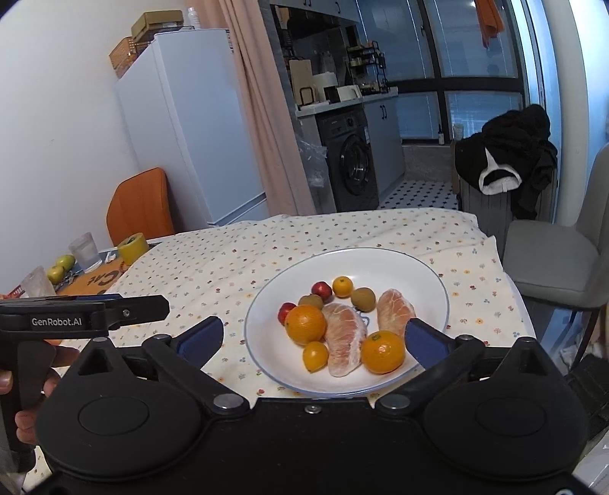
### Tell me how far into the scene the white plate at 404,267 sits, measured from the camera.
0.314 m

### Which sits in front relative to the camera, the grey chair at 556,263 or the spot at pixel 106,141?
the grey chair at 556,263

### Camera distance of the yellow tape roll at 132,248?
0.586 m

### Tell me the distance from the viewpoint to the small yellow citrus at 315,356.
0.245 m

